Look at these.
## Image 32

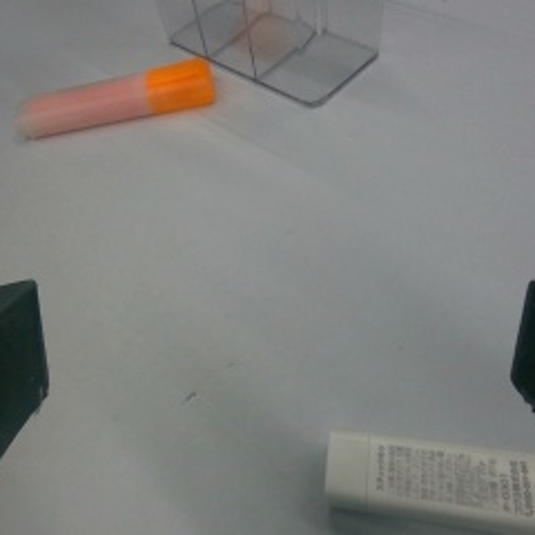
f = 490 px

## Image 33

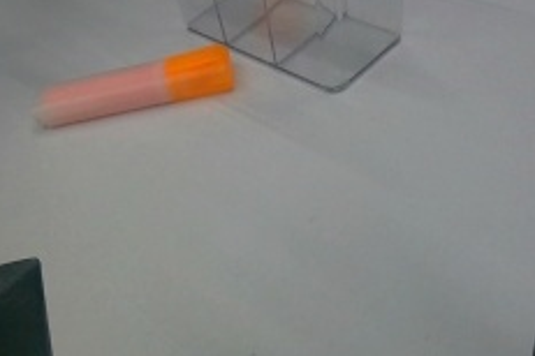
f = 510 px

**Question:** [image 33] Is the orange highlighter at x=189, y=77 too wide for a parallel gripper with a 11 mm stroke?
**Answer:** Yep.

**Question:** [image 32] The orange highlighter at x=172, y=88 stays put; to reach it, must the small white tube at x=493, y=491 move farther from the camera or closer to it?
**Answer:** Farther.

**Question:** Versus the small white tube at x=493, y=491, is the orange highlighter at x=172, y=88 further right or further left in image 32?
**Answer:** Left.

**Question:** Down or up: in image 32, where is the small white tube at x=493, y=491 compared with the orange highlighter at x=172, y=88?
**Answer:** Down.

